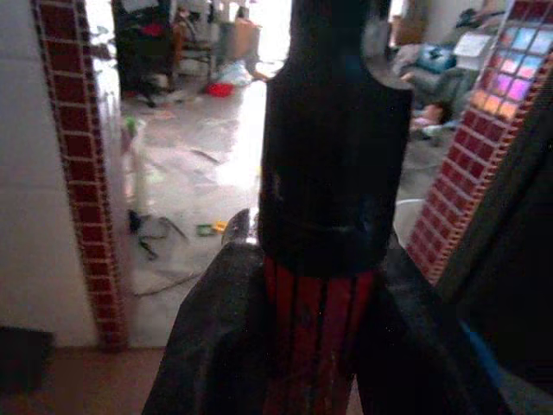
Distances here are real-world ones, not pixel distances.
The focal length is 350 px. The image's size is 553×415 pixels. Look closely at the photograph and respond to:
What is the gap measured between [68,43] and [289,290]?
0.64 meters

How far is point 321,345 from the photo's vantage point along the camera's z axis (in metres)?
0.07

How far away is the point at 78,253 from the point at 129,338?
0.29 meters

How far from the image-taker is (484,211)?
2.962 feet

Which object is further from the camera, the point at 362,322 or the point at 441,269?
the point at 441,269

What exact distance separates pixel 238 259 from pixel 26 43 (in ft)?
2.13

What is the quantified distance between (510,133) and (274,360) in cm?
89.9

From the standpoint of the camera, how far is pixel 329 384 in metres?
0.07

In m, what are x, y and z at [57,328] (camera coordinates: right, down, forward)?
(-0.536, 0.301, 0.841)

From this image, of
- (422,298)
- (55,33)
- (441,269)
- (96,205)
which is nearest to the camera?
(422,298)

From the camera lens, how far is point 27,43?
0.53m

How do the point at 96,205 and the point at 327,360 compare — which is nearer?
the point at 327,360

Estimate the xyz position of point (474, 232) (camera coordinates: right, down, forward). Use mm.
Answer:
(524, 74, 938)

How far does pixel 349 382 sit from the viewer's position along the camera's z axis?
0.245 ft

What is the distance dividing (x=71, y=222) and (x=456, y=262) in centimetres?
97.3

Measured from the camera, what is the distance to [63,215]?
2.261ft

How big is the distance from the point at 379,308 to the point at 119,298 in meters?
0.88

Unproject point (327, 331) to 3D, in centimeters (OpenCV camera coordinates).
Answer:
(0.9, 2.3, 6.4)

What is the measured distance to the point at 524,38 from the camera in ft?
2.38

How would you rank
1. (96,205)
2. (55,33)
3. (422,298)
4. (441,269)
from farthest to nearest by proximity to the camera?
(441,269) → (96,205) → (55,33) → (422,298)

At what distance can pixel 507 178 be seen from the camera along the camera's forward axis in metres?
0.85

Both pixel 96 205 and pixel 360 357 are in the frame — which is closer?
pixel 360 357

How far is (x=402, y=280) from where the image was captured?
0.206 ft
